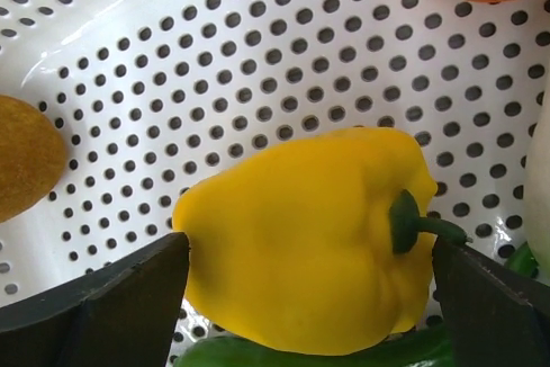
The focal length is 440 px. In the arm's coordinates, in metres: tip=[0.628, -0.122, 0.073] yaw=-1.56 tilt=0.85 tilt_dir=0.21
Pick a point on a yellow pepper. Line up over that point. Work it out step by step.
Yellow pepper: at (296, 238)
Where the gripper would land: (308, 246)
Offset right in the picture ≈ 0.001 m
Offset up in the picture ≈ 0.006 m
Picture right, in the arm's axes = (cos(yaw), sin(yaw)) = (cos(-1.56), sin(-1.56)) = (0.011, -1.000)
Picture up, in the arm's axes = (-sin(yaw), cos(yaw)) = (1.000, 0.011)
Move = offset right * picture right + offset up * picture up = 0.001 * (0.011, -1.000) + 0.006 * (1.000, 0.011) = (0.006, -0.001) m
Target = tip + move = (0.628, -0.122) + (0.006, -0.001) = (0.634, -0.123) m
Distance to move = sqrt(0.006^2 + (-0.001)^2) = 0.006 m
Already lined up (within 0.02 m)? 0.006 < 0.02, so yes
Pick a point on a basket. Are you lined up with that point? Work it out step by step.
Basket: at (181, 47)
Where the gripper would land: (308, 246)
Offset right in the picture ≈ -0.068 m
Offset up in the picture ≈ 0.081 m
Picture right, in the arm's axes = (cos(yaw), sin(yaw)) = (cos(-1.56), sin(-1.56)) = (0.011, -1.000)
Picture up, in the arm's axes = (-sin(yaw), cos(yaw)) = (1.000, 0.011)
Move = offset right * picture right + offset up * picture up = -0.068 * (0.011, -1.000) + 0.081 * (1.000, 0.011) = (0.080, 0.069) m
Target = tip + move = (0.628, -0.122) + (0.080, 0.069) = (0.708, -0.053) m
Distance to move = sqrt(0.080^2 + 0.069^2) = 0.106 m
Lined up (within 0.02 m)? 0.106 >= 0.02, so no
